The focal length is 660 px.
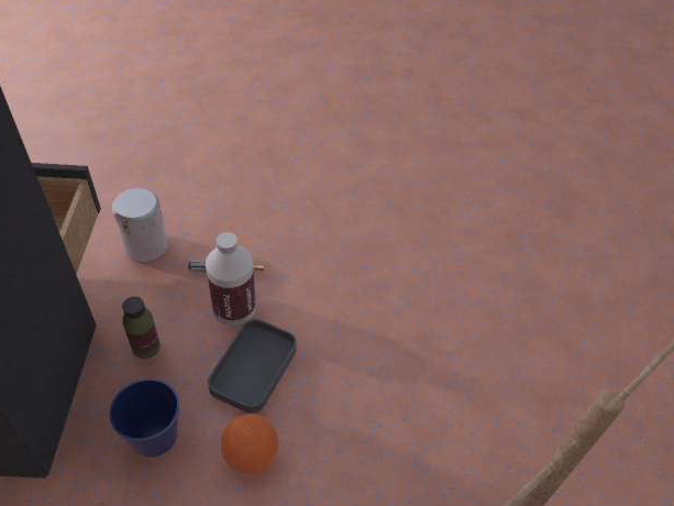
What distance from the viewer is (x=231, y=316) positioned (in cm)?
103.4

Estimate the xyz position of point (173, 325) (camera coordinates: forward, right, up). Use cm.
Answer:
(105.0, -26.0, -11.4)

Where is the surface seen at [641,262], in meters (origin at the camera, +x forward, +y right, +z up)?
(1.187, 0.548, -0.017)

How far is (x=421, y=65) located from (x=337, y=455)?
97.4 centimetres

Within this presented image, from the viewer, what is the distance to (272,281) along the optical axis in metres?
1.12

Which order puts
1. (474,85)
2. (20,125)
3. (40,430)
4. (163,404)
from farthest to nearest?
(474,85)
(20,125)
(163,404)
(40,430)

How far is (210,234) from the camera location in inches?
46.27

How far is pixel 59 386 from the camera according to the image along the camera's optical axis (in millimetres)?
908

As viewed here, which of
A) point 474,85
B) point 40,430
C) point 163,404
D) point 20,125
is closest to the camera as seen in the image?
point 40,430

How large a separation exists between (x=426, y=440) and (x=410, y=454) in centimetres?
3.2

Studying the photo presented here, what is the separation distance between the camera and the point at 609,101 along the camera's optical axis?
149.4 centimetres

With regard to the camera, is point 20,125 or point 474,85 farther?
point 474,85

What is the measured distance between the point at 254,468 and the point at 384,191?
0.60 metres

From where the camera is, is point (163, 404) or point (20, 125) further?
point (20, 125)

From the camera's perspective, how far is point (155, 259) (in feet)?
3.70

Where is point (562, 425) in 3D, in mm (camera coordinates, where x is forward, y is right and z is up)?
(973, 332, -254)

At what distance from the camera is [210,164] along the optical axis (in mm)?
1292

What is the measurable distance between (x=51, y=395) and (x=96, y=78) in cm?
81.9

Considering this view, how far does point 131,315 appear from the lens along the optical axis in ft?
3.05

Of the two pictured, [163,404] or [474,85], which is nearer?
[163,404]

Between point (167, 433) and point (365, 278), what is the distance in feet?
1.39

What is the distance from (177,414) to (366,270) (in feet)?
1.38

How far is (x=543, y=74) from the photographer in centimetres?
155.0
